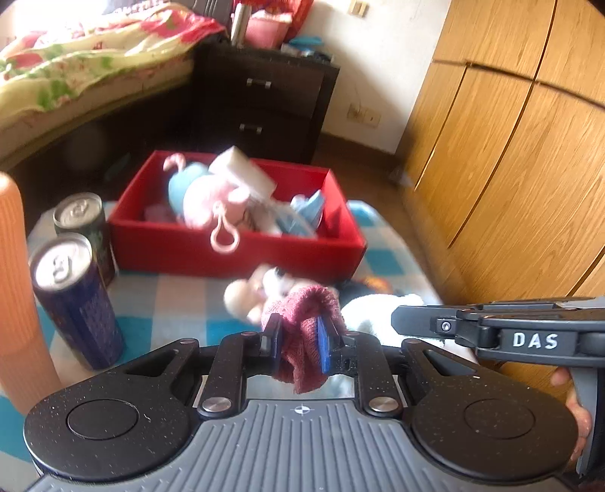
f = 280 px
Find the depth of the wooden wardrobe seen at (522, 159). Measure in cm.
About 47.9 centimetres from the camera.
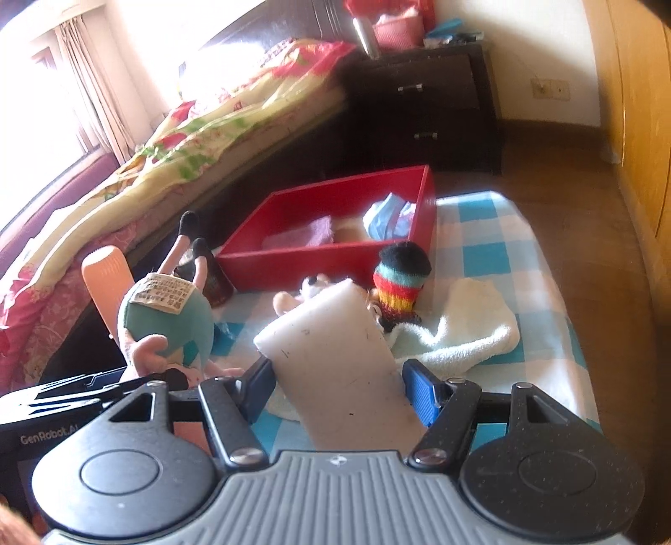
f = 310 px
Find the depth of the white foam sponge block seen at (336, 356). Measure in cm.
About 12.9 centimetres from the camera.
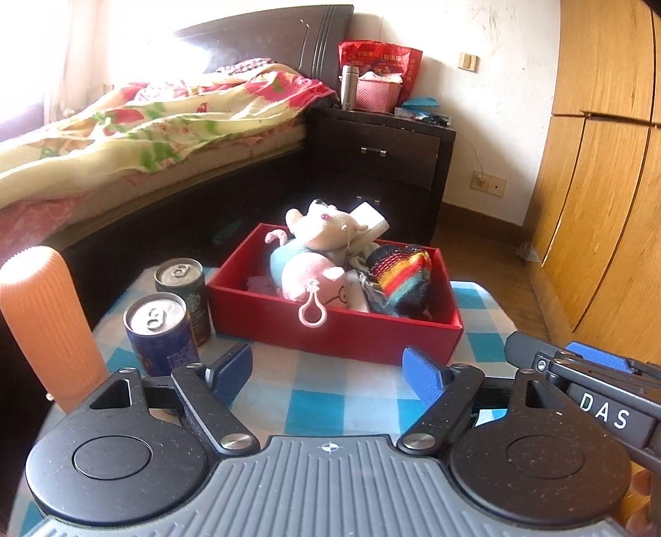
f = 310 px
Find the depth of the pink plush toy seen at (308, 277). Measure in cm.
About 31.3 centimetres from the camera.
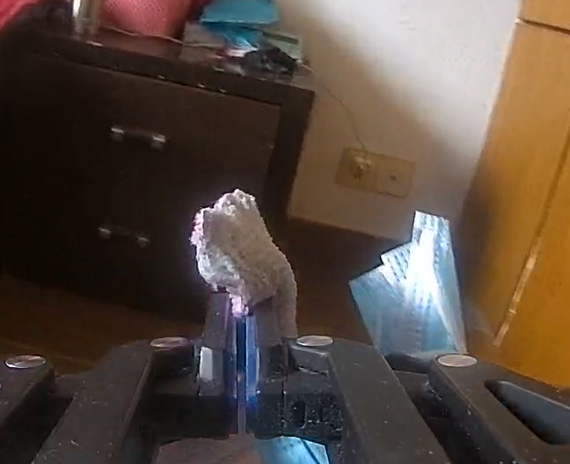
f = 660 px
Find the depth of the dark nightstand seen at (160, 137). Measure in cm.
About 102.2 centimetres from the camera.
